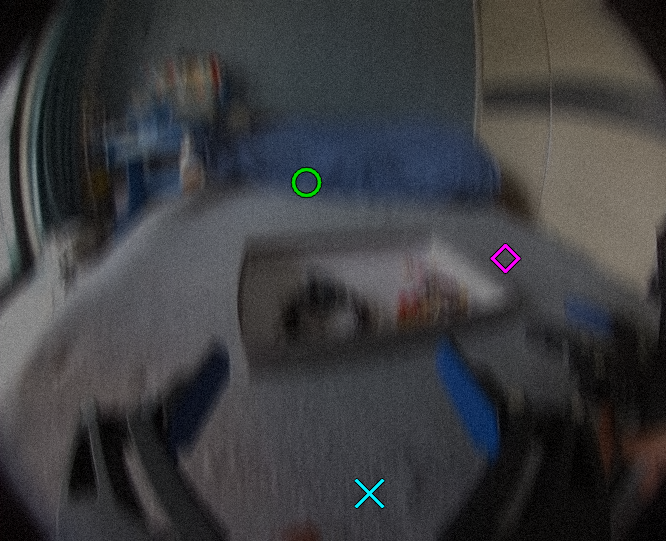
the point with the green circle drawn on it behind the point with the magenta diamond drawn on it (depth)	0.472 meters.
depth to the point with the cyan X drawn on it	0.106 meters.
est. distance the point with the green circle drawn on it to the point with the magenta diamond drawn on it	0.741 meters.
